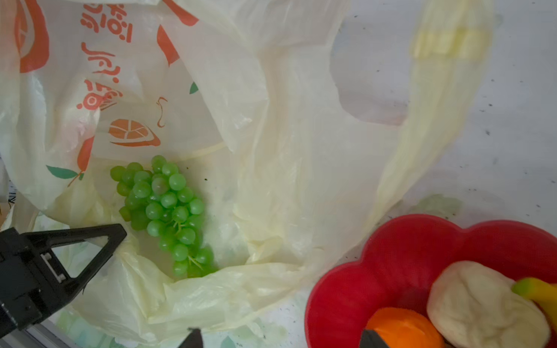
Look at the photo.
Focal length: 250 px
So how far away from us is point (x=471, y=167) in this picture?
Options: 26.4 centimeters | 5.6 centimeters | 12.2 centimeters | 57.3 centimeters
26.4 centimeters
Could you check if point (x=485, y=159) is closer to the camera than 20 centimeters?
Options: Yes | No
No
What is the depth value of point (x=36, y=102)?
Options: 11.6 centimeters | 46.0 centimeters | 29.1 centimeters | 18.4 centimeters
18.4 centimeters
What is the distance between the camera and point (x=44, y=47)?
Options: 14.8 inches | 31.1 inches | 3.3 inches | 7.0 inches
7.0 inches
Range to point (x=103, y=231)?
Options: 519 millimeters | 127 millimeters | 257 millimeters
257 millimeters
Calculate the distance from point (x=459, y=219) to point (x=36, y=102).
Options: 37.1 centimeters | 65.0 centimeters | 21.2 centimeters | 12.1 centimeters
37.1 centimeters
